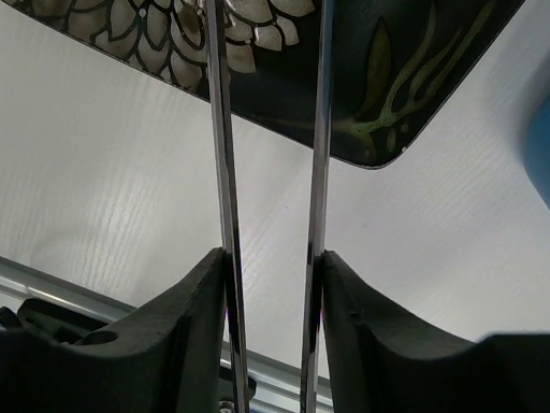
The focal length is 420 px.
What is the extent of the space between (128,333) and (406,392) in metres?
0.05

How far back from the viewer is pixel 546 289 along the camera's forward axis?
0.873 feet

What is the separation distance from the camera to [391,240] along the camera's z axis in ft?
0.84

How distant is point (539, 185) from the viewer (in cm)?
19.0

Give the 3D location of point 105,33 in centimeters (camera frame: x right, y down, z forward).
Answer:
(-7.0, -7.2, 17.4)

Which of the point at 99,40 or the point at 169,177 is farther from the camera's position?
the point at 169,177

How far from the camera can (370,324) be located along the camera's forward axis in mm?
82

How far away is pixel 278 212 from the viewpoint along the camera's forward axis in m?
0.25

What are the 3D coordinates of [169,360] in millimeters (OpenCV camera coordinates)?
(-16, 24, 65)

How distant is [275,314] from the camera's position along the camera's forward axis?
30.6 cm

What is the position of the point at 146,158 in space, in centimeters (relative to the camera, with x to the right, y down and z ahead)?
(-7.2, -2.7, 23.7)

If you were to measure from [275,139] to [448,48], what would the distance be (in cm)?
9.3

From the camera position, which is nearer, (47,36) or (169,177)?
(47,36)

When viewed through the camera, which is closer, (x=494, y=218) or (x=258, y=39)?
(x=258, y=39)

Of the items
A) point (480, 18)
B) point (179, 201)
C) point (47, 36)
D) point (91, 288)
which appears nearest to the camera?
point (480, 18)

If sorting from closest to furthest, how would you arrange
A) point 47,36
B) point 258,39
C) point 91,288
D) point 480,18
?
point 480,18, point 258,39, point 47,36, point 91,288

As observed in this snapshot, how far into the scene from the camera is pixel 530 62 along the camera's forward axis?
185 millimetres

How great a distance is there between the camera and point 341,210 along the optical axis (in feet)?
0.80

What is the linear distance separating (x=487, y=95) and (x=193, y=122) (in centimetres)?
14.6

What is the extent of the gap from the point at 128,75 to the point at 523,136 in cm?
20.0

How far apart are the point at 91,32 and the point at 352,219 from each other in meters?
0.16

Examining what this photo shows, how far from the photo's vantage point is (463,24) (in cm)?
16.2

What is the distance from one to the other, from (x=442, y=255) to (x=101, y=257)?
0.739 ft
